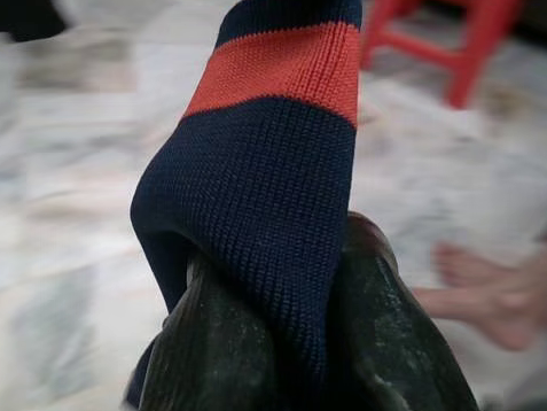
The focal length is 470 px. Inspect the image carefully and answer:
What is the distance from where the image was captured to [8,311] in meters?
0.822

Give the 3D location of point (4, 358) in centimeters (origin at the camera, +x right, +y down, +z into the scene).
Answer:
(-47.2, 26.9, 78.3)

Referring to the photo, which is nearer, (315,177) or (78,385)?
(315,177)

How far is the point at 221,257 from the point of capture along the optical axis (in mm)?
61

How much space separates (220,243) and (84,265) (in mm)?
898

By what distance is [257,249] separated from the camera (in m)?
0.060

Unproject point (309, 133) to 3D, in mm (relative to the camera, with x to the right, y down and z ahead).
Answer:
(5, -10, 68)

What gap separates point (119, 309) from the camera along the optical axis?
32.96 inches

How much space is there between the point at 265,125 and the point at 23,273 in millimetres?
936

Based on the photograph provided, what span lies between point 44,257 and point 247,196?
935 millimetres

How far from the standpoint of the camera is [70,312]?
0.827 m

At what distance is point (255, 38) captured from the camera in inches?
3.34

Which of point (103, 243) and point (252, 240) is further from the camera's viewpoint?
point (103, 243)

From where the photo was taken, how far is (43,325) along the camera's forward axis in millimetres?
814

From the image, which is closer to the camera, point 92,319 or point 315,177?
point 315,177

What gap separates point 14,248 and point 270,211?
0.974 m

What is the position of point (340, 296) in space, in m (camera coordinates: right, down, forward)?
(0.009, 0.012, 0.063)

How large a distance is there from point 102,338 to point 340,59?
0.839 m

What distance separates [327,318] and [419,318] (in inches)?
0.47

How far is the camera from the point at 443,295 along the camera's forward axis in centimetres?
79.6

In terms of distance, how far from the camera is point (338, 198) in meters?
0.067
